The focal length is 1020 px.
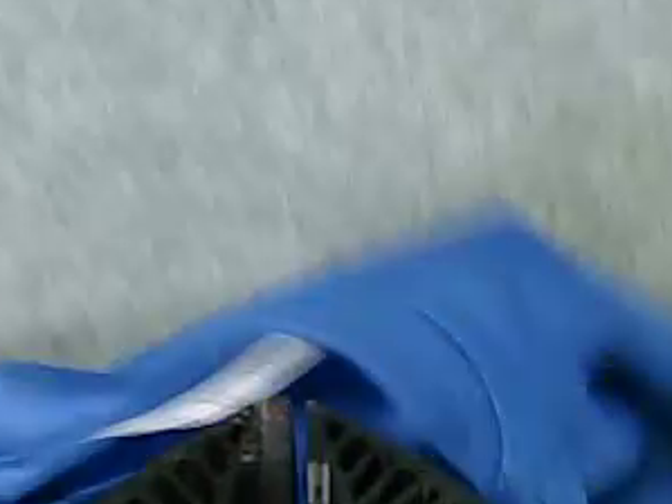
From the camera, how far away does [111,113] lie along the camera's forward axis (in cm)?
34.4

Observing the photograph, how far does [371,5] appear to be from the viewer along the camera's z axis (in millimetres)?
368

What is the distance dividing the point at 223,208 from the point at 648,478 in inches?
6.17

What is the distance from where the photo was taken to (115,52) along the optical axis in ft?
1.151

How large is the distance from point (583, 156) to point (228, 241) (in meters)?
0.129

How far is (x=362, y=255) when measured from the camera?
34.1 centimetres

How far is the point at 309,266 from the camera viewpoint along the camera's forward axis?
33.7cm

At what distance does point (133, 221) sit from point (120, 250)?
11 millimetres

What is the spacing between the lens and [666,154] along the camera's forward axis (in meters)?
0.365

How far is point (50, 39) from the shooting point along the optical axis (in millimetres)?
349

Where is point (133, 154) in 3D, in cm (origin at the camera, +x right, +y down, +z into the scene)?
(-6.7, -3.3, 34.1)

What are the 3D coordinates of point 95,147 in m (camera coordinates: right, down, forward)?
(-0.080, -0.035, 0.340)

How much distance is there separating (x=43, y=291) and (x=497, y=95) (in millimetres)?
170

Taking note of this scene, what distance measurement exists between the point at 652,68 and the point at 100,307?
0.214 metres

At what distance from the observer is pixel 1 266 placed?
1.067ft

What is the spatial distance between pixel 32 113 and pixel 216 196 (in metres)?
0.067

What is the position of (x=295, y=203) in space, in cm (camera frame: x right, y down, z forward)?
(-1.4, -1.6, 34.3)

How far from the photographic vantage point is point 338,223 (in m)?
0.343
